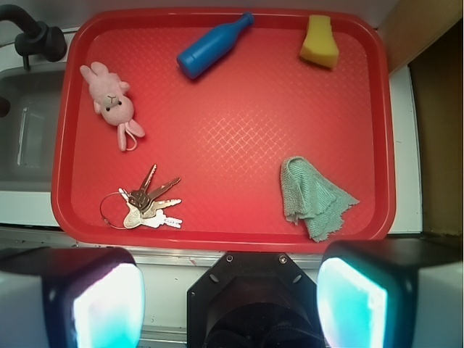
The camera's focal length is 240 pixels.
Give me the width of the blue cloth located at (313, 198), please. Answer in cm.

I'd put it at 6.5 cm.

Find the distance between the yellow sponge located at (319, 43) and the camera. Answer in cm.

About 29.2 cm.

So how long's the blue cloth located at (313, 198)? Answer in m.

About 0.094 m.

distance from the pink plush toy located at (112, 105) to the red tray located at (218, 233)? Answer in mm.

That's roughly 199 mm.

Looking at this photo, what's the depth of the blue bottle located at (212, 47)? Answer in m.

I'd estimate 0.289 m.

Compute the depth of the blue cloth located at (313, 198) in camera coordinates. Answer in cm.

I'd estimate 26.8 cm.

